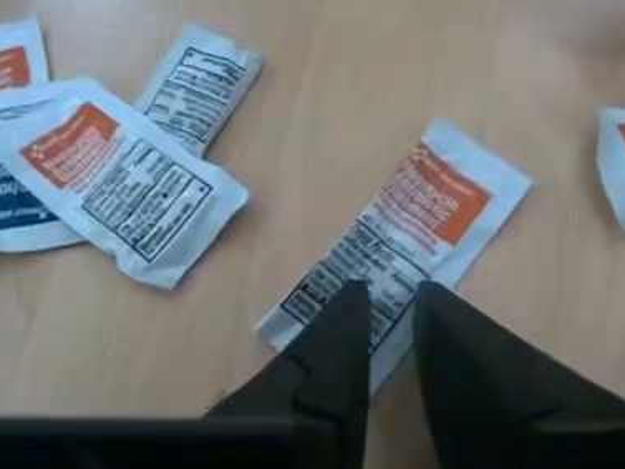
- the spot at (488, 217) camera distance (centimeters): 11.5
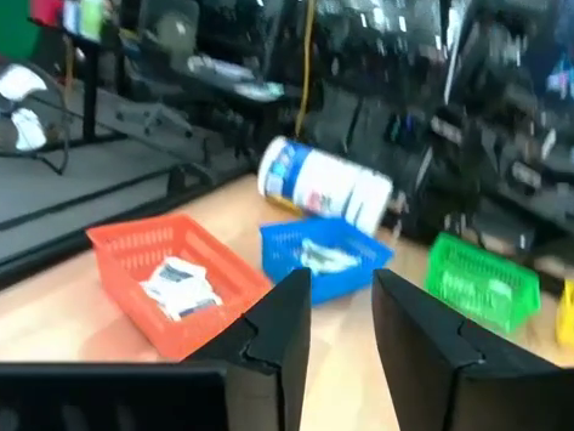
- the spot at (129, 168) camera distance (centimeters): 296.3
